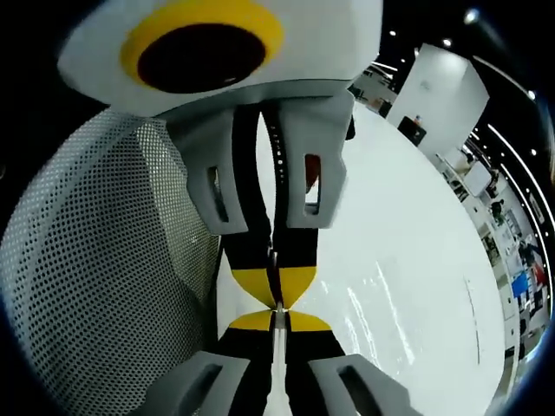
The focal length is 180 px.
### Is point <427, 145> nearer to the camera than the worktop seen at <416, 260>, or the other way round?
worktop seen at <416, 260>

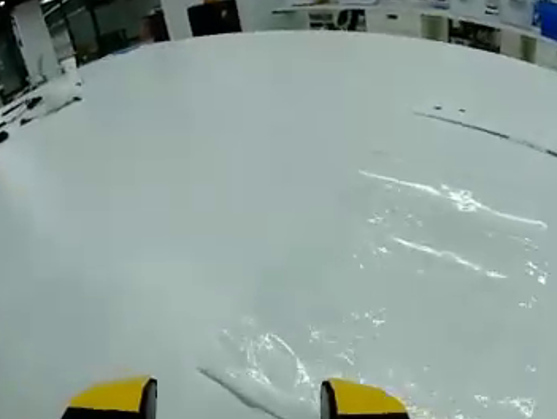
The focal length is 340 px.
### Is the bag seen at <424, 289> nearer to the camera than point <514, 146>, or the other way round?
bag seen at <424, 289>

